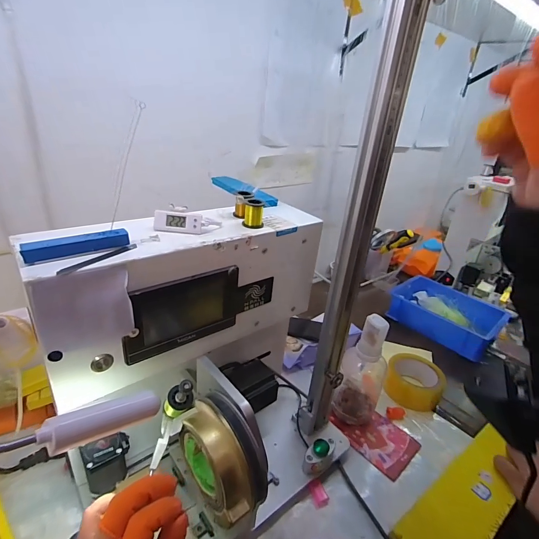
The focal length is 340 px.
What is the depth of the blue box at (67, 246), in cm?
30.5
